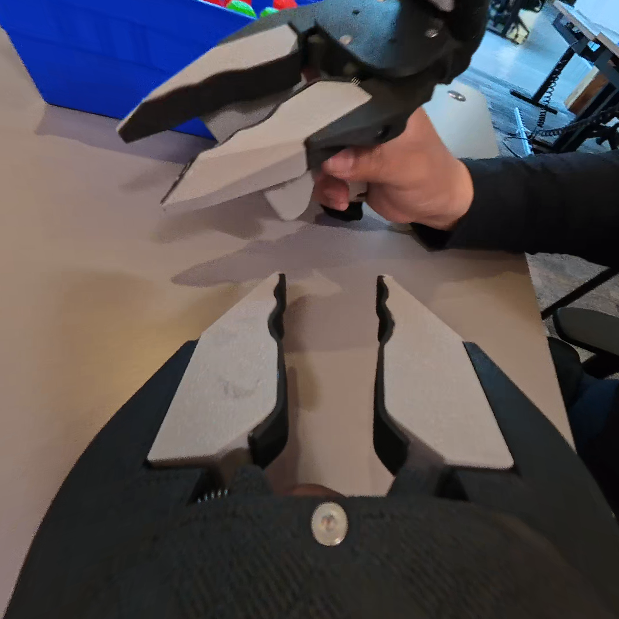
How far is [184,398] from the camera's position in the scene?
78 millimetres

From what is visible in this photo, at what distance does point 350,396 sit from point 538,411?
0.432 feet

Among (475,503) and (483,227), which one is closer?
(475,503)

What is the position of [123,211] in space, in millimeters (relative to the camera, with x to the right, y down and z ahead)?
(-131, -71, 233)

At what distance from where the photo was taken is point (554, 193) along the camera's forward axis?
0.839ft

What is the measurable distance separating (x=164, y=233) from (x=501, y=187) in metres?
0.263

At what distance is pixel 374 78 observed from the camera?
14.3cm

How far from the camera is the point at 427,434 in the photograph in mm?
66

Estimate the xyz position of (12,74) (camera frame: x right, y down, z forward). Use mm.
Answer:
(-254, -204, 287)

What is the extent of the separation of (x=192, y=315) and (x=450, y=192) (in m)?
0.191

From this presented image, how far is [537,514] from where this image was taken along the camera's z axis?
52 millimetres

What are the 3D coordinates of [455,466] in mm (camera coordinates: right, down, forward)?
(29, 31, 60)

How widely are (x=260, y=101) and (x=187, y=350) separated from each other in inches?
5.90

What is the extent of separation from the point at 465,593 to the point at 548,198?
316 mm

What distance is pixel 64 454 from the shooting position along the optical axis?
0.152 metres

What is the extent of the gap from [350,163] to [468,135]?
0.404 metres

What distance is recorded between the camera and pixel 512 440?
64 millimetres

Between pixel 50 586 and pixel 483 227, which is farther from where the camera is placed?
pixel 483 227

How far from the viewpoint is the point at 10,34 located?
232 millimetres

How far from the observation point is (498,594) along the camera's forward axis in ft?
0.136
